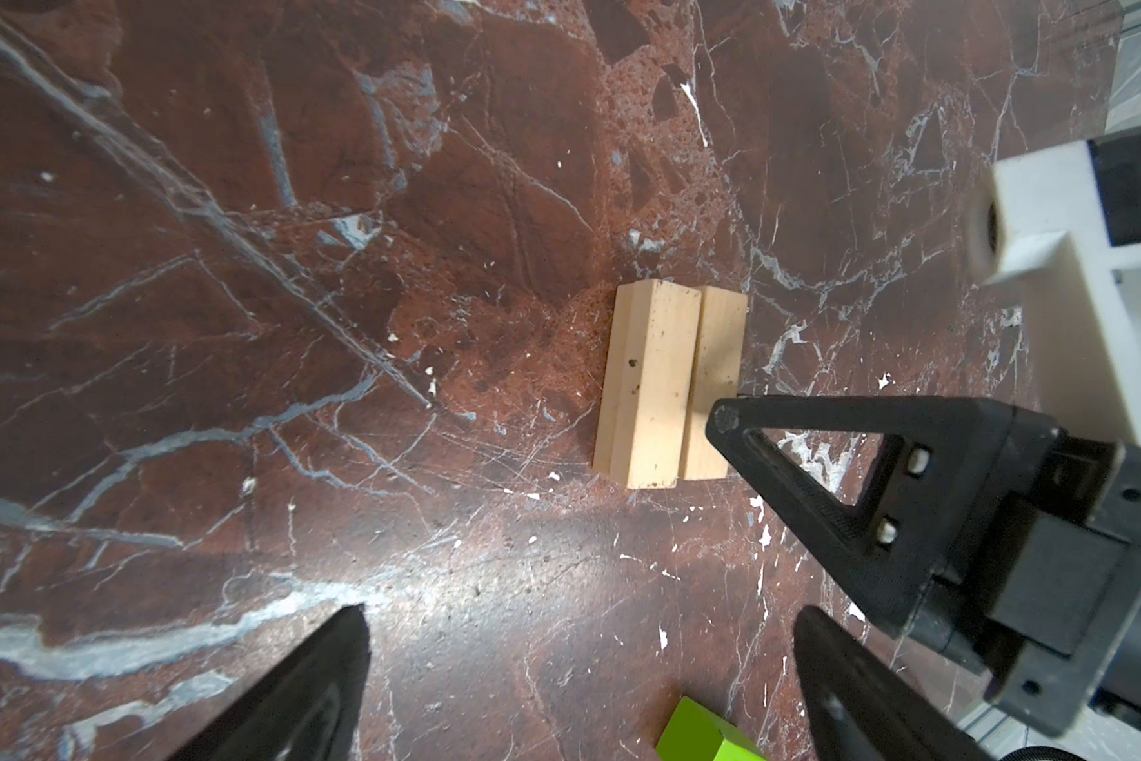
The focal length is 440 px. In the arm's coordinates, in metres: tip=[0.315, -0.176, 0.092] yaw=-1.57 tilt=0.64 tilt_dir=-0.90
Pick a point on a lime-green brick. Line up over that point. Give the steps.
Lime-green brick: at (701, 746)
Going straight down, the gripper lands at: (469, 511)
Offset right in the image ≈ 0.107 m
Offset up in the image ≈ -0.126 m
Image right, in the arm's axes = (cos(yaw), sin(yaw)) = (cos(-1.57), sin(-1.57)) = (0.001, -1.000)
Image up, in the arm's axes = (-sin(yaw), cos(yaw)) = (1.000, 0.001)
Move = offset right × image right + offset up × image up = 0.107 × (0.001, -1.000) + (-0.126) × (1.000, 0.001) = (-0.126, -0.107) m
New position = tip + move = (0.315, -0.176) + (-0.126, -0.107) = (0.189, -0.283) m
Length of the move = √((-0.126)² + (-0.107)²) = 0.165 m
Lined up before the move (within 0.02 m)? 0.165 ≥ 0.02, so no
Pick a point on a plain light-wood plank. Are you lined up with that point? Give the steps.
Plain light-wood plank: at (723, 308)
Going straight down, the gripper lands at: (469, 511)
Offset right in the image ≈ 0.098 m
Offset up in the image ≈ 0.074 m
Image right, in the arm's axes = (cos(yaw), sin(yaw)) = (cos(-1.57), sin(-1.57)) = (0.001, -1.000)
Image up, in the arm's axes = (-sin(yaw), cos(yaw)) = (1.000, 0.001)
Move = offset right × image right + offset up × image up = 0.098 × (0.001, -1.000) + 0.074 × (1.000, 0.001) = (0.074, -0.098) m
New position = tip + move = (0.315, -0.176) + (0.074, -0.098) = (0.389, -0.274) m
Length of the move = √(0.074² + (-0.098)²) = 0.123 m
Lined up (within 0.02 m)? 0.123 ≥ 0.02, so no
